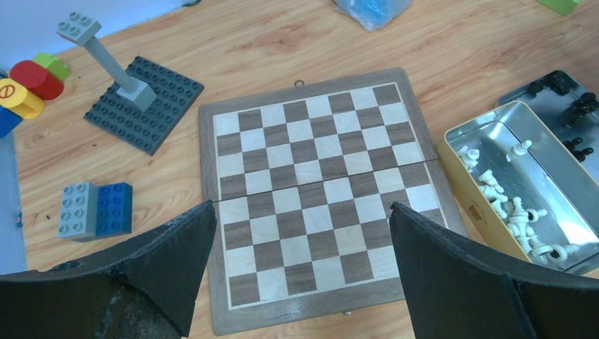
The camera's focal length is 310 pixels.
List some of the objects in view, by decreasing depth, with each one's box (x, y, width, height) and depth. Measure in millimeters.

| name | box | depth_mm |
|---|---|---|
| green toy brick | [33, 52, 38, 29] | 452 |
| red toy brick | [10, 60, 54, 40] | 438 |
| yellow toy brick | [0, 78, 45, 41] | 429 |
| gray toy brick | [84, 56, 120, 99] | 422 |
| black chess piece | [527, 81, 18, 16] | 417 |
| white chess piece | [511, 140, 22, 16] | 371 |
| blue toy brick | [95, 182, 38, 55] | 371 |
| wooden chessboard | [199, 69, 266, 266] | 366 |
| white chess piece | [461, 149, 19, 23] | 364 |
| white chess piece | [478, 170, 26, 24] | 355 |
| white chess piece | [479, 185, 29, 18] | 354 |
| gray toy brick | [58, 182, 41, 60] | 349 |
| white chess piece | [526, 209, 21, 13] | 343 |
| white chess piece | [547, 244, 33, 19] | 318 |
| gray toy brick | [56, 12, 46, 34] | 318 |

